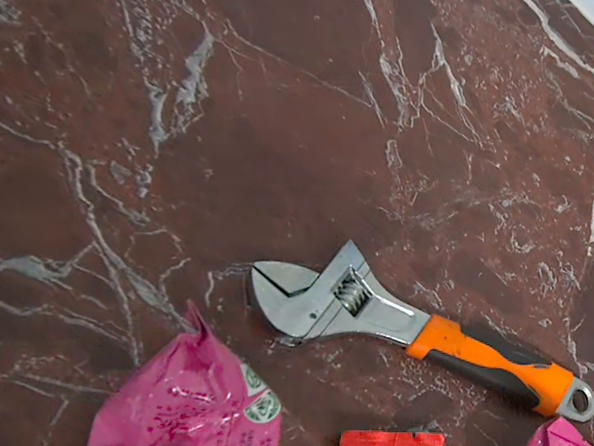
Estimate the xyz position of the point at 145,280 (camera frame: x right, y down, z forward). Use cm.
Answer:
(-5.8, 2.4, 27.3)

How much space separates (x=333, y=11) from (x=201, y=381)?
225mm

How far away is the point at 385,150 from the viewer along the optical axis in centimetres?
33.6

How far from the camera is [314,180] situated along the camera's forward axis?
0.32m

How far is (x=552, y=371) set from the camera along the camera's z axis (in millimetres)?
302

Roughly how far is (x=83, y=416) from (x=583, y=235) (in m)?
0.30

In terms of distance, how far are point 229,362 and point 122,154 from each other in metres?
0.11

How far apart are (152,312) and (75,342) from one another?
2.8 centimetres

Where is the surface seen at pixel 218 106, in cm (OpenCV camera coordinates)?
(-3.3, -5.2, 31.3)

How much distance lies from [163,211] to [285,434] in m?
0.11

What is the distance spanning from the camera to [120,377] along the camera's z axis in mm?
258

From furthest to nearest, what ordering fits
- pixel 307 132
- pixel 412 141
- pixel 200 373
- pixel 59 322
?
pixel 412 141
pixel 307 132
pixel 59 322
pixel 200 373

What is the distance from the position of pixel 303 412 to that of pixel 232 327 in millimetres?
47

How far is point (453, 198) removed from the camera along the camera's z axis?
13.40 inches

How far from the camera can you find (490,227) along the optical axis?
34.2 cm

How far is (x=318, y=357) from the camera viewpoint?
0.929 ft

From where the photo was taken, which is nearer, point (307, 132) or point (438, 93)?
point (307, 132)

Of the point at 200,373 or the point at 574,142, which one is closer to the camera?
the point at 200,373

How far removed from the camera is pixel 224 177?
0.30 meters

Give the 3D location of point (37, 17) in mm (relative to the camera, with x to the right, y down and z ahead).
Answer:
(-104, -81, 302)

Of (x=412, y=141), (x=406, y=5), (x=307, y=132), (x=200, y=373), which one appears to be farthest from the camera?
(x=406, y=5)

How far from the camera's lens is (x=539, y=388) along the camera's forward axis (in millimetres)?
295

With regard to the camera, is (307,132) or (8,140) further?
(307,132)
